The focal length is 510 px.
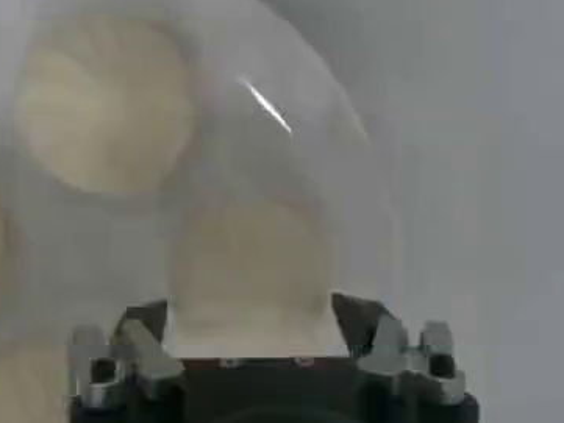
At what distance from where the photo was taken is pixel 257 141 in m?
0.247

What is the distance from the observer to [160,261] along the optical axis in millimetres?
237

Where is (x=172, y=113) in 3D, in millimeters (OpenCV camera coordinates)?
(-52, -46, 235)

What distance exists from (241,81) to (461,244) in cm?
16.3

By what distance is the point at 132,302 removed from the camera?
0.232m

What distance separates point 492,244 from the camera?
0.318m

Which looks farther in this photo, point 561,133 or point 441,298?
point 561,133

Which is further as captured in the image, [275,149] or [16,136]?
[275,149]

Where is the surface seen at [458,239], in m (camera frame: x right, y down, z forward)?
(0.102, 0.016, 0.308)

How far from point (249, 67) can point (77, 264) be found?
0.393 ft

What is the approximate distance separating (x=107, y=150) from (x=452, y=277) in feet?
0.672

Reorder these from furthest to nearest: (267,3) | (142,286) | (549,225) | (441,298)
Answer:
(549,225) > (441,298) > (267,3) > (142,286)

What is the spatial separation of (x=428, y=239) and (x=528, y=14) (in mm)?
162

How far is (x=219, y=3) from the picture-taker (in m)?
0.224

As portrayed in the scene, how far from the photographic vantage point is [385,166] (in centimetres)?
29.0

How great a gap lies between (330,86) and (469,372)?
187 millimetres

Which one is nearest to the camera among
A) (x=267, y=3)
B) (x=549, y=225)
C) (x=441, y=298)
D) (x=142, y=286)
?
(x=142, y=286)

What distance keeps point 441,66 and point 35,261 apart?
246 mm

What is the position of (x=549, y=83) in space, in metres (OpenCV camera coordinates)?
(0.169, -0.082, 0.338)

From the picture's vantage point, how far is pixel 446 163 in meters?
0.306

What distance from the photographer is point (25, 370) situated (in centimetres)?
21.1

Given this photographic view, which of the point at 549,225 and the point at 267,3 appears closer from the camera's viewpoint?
the point at 267,3

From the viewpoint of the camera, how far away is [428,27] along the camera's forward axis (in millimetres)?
303
